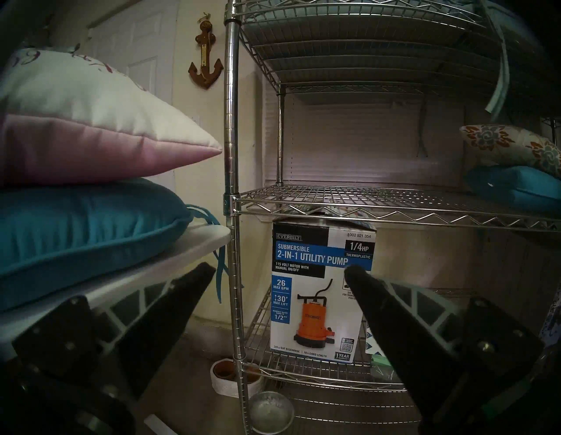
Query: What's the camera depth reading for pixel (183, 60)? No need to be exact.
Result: I'd estimate 88 cm.
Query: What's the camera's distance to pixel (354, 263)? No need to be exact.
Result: That's 41 cm.
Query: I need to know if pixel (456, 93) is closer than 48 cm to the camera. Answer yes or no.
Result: no
